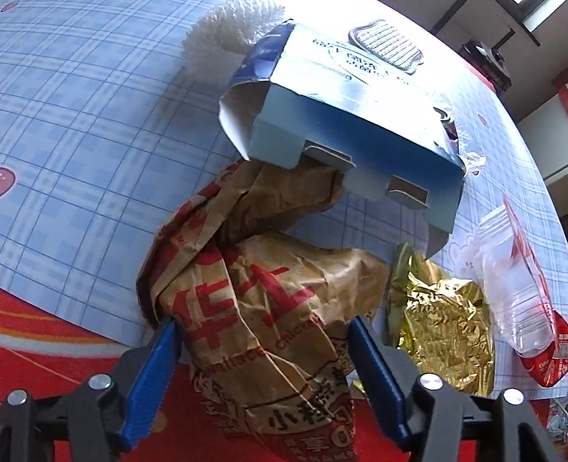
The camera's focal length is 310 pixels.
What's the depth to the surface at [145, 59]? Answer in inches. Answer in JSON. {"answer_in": 8.1}
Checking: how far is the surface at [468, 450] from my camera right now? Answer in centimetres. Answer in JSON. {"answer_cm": 18.4}
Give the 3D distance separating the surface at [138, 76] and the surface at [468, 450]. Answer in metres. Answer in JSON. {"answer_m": 0.423}
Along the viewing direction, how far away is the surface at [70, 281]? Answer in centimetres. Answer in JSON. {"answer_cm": 13.4}
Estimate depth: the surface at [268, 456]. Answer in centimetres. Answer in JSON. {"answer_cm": 13.8}
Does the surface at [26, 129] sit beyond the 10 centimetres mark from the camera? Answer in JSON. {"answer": true}
